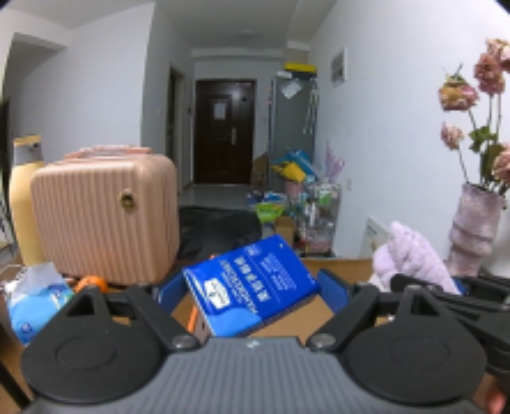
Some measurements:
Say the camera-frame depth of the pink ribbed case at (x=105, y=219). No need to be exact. 34 cm
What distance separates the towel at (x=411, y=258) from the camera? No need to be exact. 16 cm
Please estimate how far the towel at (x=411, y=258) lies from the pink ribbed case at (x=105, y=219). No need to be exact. 42 cm
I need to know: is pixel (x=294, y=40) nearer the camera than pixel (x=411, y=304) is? No
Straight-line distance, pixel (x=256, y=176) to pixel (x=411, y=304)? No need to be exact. 453 cm
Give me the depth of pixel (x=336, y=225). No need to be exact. 201 cm
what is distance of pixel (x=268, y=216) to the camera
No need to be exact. 256 cm
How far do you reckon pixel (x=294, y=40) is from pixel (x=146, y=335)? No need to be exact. 395 cm
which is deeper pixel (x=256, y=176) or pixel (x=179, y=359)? Pixel (x=256, y=176)
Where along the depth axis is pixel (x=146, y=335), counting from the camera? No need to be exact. 6 cm
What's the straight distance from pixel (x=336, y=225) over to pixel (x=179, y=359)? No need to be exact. 209 cm
